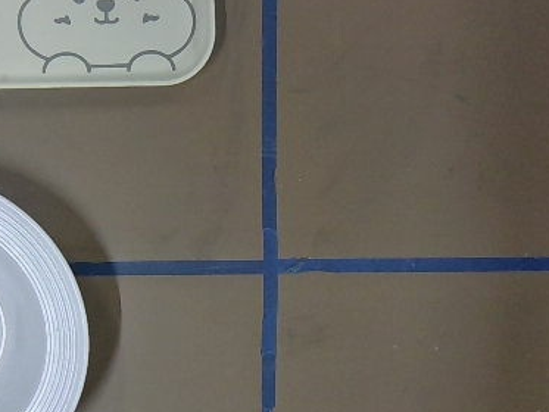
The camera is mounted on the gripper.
the spot at (103, 250) camera range:
46.3 cm.
lens-to-spot at (377, 289) distance:
48.1 cm.
the spot at (187, 247) distance to camera:
46.8 cm.
the spot at (373, 146) camera range:
47.2 cm.
the spot at (142, 159) z distance from camera:
46.0 cm.
the spot at (352, 150) observed depth:
47.1 cm.
the spot at (465, 356) distance from viewpoint:
49.1 cm.
